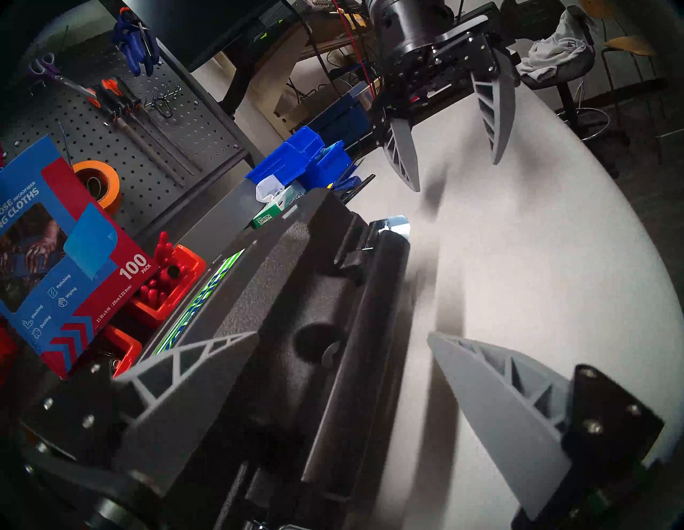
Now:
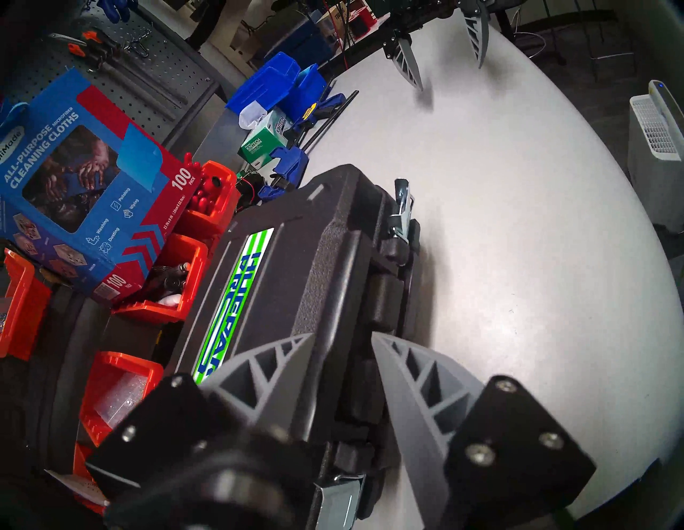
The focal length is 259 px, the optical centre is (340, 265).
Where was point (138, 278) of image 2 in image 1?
[60, 369]
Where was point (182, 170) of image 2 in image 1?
[137, 257]
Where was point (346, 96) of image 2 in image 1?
[362, 180]
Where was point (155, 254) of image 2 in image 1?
[82, 347]
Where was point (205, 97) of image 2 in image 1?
[227, 165]
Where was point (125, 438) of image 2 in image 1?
on the gripper
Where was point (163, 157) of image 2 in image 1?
[118, 242]
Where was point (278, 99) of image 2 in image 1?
[295, 176]
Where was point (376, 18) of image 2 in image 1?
hidden
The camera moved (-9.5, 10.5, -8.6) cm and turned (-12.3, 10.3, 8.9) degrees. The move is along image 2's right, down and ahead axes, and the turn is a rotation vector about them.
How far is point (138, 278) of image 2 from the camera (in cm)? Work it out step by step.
Match in image 1: (60, 369)
Lens distortion: too large to triangulate
Estimated depth ≈ 25.8 cm
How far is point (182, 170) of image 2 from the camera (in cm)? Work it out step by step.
Match in image 1: (137, 257)
Lens distortion: too large to triangulate
Estimated depth ≈ 33.1 cm
